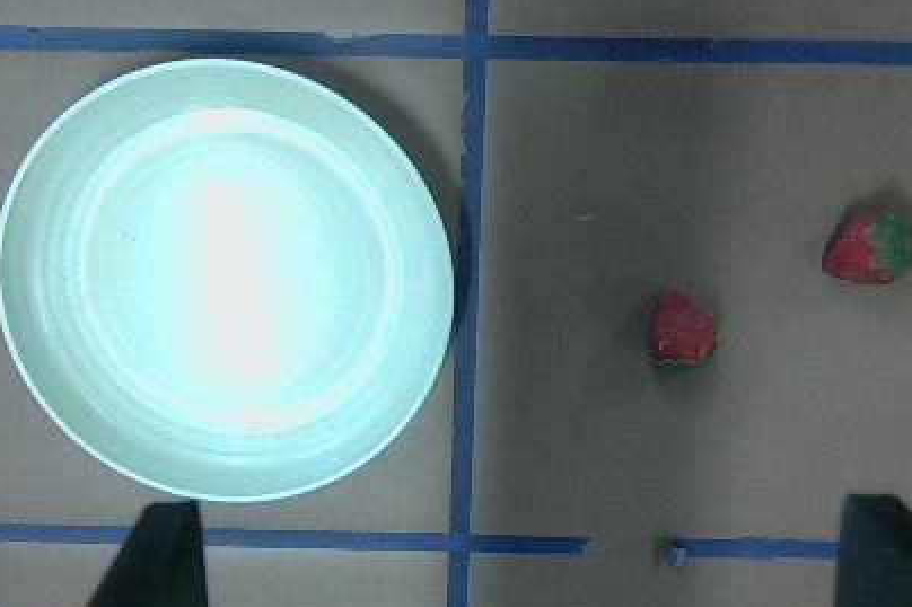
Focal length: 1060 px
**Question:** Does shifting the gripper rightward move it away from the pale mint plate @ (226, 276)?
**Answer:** Yes.

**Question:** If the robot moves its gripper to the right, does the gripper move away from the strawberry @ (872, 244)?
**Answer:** No.

